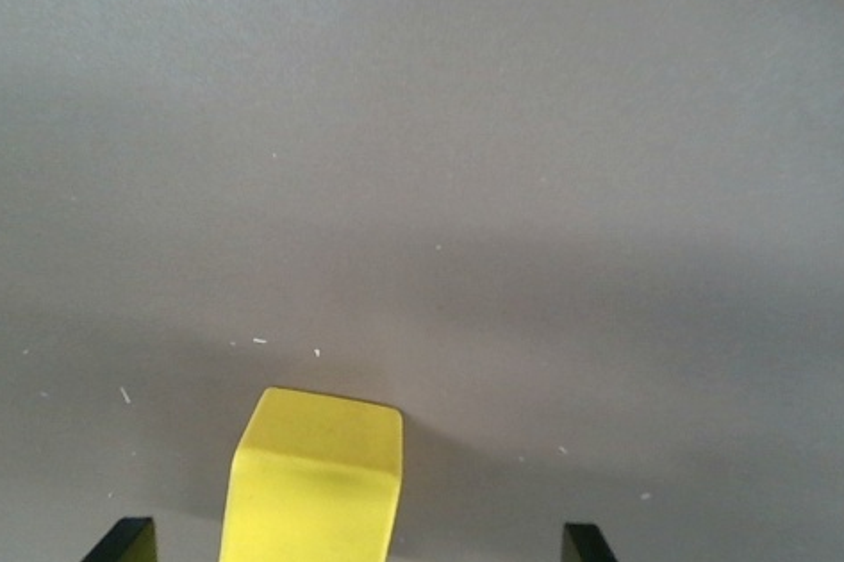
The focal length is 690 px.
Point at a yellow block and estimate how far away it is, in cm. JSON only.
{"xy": [318, 462], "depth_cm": 20.5}
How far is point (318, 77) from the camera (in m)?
0.22
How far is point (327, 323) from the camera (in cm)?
24.1
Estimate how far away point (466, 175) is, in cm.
22.6
